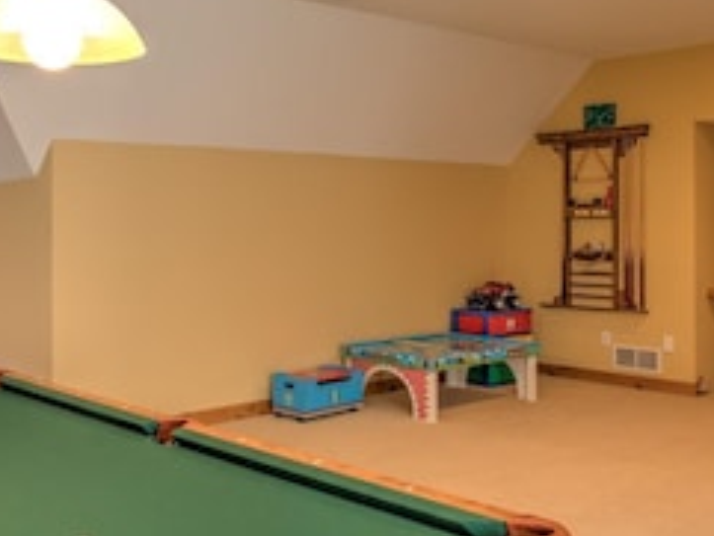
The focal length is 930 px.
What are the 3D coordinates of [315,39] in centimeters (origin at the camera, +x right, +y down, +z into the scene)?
(-28, -143, 578)

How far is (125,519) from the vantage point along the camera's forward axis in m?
1.89

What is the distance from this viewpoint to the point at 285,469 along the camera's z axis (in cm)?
219

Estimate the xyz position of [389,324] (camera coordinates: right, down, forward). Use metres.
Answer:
(0.21, 0.43, 7.34)

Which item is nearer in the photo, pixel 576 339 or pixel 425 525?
pixel 425 525

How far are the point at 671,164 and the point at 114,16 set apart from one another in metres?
6.18

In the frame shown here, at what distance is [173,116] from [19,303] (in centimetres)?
150

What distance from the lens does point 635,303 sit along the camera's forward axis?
25.1 ft

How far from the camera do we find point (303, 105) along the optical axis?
626cm

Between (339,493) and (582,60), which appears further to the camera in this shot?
(582,60)

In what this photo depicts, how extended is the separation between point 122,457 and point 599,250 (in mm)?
6104

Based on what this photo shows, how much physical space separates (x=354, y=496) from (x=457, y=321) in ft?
18.9

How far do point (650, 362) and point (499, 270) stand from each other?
1.46 meters

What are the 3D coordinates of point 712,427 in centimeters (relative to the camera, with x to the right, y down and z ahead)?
(220, 100, 637)

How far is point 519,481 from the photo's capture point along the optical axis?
4967mm

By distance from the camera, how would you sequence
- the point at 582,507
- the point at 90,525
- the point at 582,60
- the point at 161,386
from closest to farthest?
1. the point at 90,525
2. the point at 582,507
3. the point at 161,386
4. the point at 582,60

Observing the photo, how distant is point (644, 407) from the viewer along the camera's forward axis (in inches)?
274

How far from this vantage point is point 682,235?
744 cm

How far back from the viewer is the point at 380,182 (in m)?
7.29

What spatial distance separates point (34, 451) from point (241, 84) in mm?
3732

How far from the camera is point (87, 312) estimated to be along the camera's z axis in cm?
543

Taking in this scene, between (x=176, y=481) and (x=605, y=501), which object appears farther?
(x=605, y=501)

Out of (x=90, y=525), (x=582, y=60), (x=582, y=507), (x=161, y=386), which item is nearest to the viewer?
(x=90, y=525)
